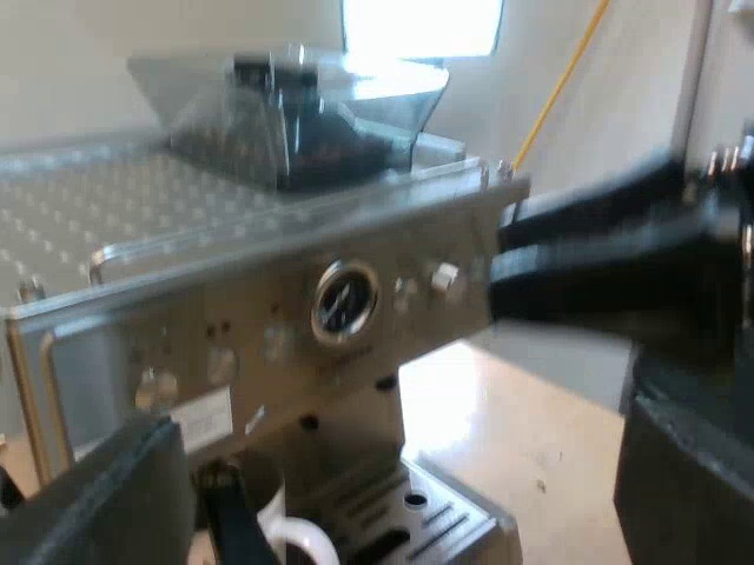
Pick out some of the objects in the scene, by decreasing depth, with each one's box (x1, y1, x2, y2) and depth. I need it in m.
1. white mug: [188, 452, 339, 565]; 0.433 m
2. black portafilter: [196, 459, 279, 565]; 0.321 m
3. silver espresso machine: [0, 46, 529, 564]; 0.311 m

